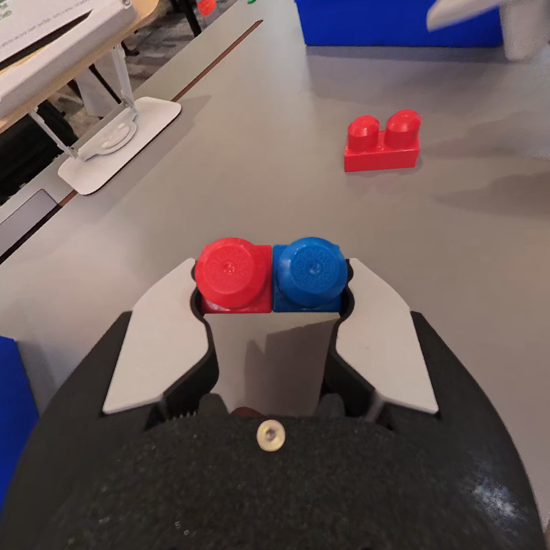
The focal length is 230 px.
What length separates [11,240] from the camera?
14.51 inches

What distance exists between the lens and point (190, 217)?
10.74 inches

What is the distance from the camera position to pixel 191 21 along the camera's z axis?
84.21 inches

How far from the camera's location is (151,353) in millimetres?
71

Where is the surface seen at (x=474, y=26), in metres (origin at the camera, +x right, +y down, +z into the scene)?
(0.214, -0.267, 0.247)

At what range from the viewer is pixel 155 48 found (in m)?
3.027

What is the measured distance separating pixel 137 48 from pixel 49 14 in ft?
14.841

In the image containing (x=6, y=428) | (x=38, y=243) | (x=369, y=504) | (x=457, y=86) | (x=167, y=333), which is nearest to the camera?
(x=369, y=504)

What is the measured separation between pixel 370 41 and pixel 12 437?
1.885 ft

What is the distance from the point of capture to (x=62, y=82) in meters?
0.275

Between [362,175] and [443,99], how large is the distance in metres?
0.124

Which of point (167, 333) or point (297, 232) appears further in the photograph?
point (297, 232)

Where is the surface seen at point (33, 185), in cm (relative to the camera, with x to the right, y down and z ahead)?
(-46.2, -17.1, 44.0)

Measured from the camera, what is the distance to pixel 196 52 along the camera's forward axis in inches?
19.71

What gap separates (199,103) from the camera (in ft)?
1.293

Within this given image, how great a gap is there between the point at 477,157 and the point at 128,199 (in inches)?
15.92

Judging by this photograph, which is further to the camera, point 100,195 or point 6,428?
point 100,195
